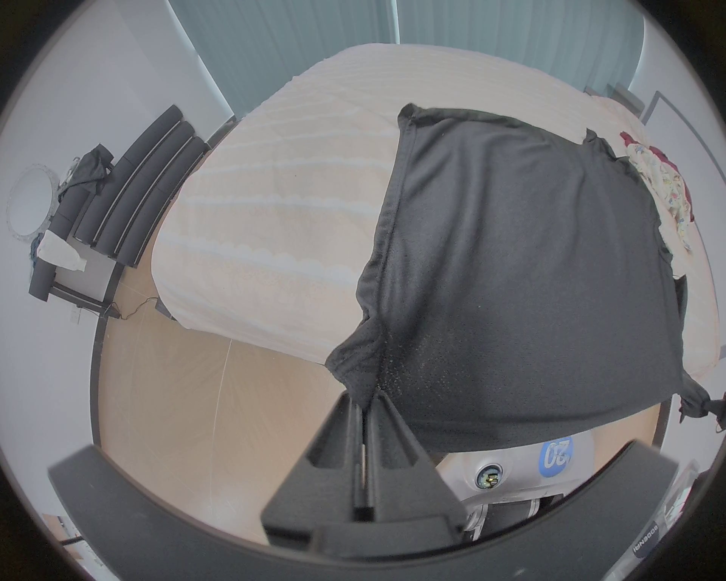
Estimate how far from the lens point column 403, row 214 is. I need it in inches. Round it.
Its depth is about 7 inches.
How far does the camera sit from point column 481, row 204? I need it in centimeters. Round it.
Approximately 17 centimeters.
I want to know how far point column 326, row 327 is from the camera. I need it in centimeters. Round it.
The depth is 17 centimeters.
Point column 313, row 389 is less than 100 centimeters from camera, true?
yes
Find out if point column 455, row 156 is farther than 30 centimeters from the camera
no
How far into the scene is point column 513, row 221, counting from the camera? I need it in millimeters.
Roughly 162 millimeters from the viewpoint.
